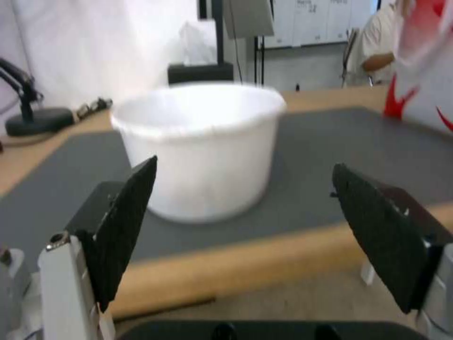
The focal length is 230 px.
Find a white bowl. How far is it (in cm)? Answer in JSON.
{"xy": [210, 132], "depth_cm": 22.5}
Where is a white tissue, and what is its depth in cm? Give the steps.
Pixel: (197, 34)
Endpoints: (182, 44), (216, 41)
Size in pixels = √((216 − 182)² + (44 − 41)²) = 34 px
Physical size ≈ 10.7 cm
Distance from the camera = focal length × physical size / size in pixels = 230 × 10.7 / 34 = 72.4 cm
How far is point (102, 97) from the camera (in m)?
0.771
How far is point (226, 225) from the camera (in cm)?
28.1
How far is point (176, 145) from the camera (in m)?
0.230
